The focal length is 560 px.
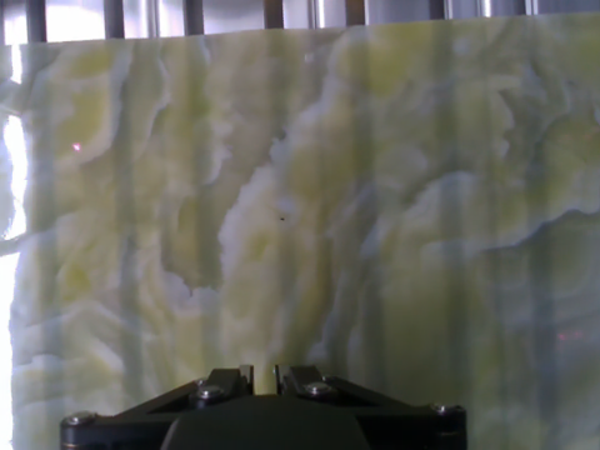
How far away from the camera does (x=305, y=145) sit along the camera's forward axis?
277 mm

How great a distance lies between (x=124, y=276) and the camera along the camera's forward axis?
0.279 m

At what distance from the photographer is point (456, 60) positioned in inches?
10.87

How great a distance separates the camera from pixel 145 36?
0.280 meters

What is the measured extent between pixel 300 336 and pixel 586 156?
6.36 inches

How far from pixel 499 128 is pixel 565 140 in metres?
0.031

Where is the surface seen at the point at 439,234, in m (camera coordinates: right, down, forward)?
(0.067, 0.005, 0.277)

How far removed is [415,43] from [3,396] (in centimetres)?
27.0

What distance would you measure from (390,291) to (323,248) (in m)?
0.039

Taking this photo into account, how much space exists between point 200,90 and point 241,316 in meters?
0.114

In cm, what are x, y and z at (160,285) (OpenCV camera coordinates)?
(-6.9, 3.0, 27.9)

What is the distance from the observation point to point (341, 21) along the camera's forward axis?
279mm

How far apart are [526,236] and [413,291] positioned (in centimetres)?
6.0

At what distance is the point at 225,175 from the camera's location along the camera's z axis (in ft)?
0.910

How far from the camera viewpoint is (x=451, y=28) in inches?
10.87

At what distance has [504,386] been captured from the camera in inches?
10.90

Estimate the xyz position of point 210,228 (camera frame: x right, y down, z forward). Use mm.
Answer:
(-44, 2, 278)

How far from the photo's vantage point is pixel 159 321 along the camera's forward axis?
27.9 cm
